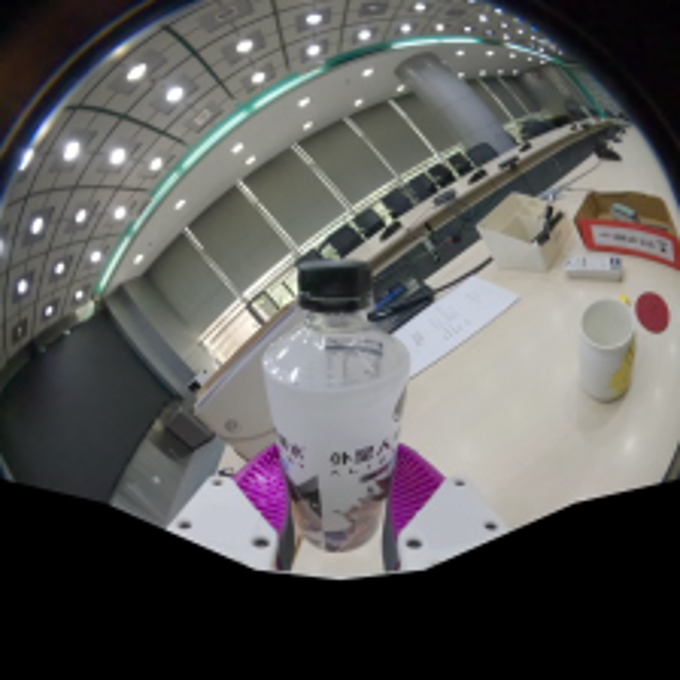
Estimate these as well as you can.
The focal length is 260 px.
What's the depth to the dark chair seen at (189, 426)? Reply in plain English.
The camera sees the dark chair seen at (189, 426) at a depth of 10.6 feet.
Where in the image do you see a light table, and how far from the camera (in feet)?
(517, 380), 1.0 feet
